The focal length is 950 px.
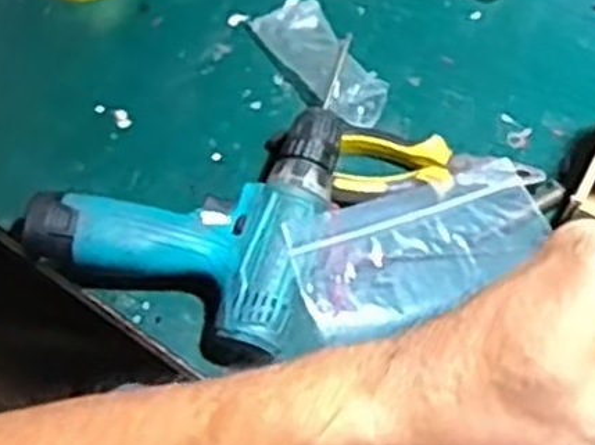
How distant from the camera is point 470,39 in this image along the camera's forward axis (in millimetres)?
810

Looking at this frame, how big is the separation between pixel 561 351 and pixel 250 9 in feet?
1.900

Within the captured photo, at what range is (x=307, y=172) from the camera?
66.0 centimetres

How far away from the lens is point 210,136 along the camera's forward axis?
0.734 metres

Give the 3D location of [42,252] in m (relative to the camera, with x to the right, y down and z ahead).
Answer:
(-0.174, 0.021, 0.635)

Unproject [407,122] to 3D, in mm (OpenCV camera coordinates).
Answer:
(86, -79, 761)

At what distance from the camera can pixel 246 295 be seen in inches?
24.34

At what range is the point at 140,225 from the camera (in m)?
0.637

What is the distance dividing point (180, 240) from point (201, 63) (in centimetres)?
19.6

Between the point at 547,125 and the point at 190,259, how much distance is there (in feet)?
1.032

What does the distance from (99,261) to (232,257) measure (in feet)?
0.295

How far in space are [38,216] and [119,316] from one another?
0.306 feet

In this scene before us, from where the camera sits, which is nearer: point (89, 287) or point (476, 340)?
point (476, 340)

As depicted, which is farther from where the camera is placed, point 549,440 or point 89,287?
point 89,287

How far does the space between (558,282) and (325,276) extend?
352 millimetres

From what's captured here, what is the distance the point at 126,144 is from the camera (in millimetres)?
729

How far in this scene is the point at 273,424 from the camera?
0.300m

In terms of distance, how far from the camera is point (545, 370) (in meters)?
0.285

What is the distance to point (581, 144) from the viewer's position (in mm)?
760

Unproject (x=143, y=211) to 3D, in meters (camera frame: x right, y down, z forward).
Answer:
(-0.105, -0.008, 0.639)
